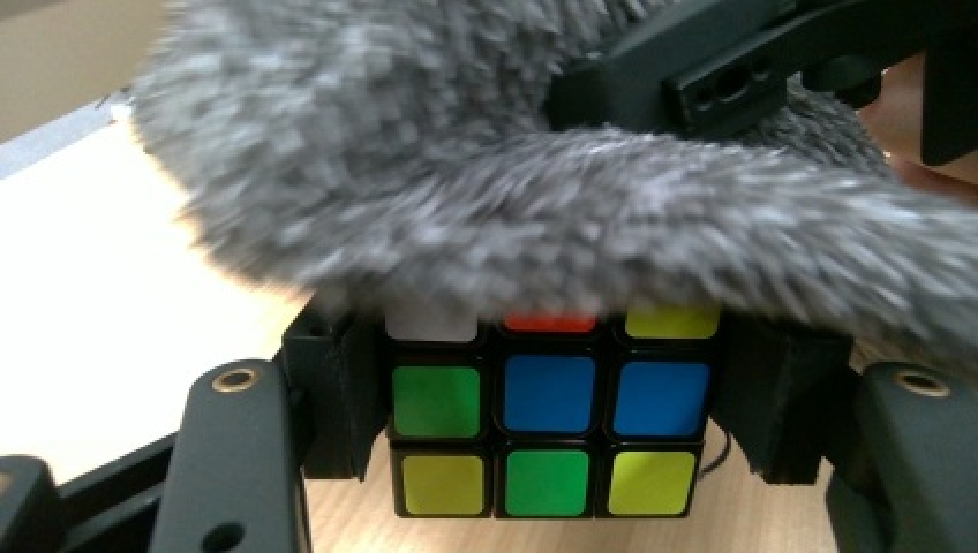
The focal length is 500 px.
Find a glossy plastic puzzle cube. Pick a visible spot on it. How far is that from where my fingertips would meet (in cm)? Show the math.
Where the fingertips would meet: pixel (533, 285), depth ≈ 11.2 cm
Glossy plastic puzzle cube: pixel (550, 418), depth ≈ 9.4 cm
Forward = object depth − fingertip depth = 9.4 − 11.2 = -1.8 cm
Right of the fingertips ≈ 0.2 cm
Down from the fingertips ≈ 2.5 cm
Straight-line distance = √(forward² + right² + down²) = √((-1.8)² + 0.2² + 2.5²) = 3.1 cm
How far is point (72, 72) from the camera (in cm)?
133.1
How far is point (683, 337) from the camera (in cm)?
8.8
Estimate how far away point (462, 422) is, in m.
0.10
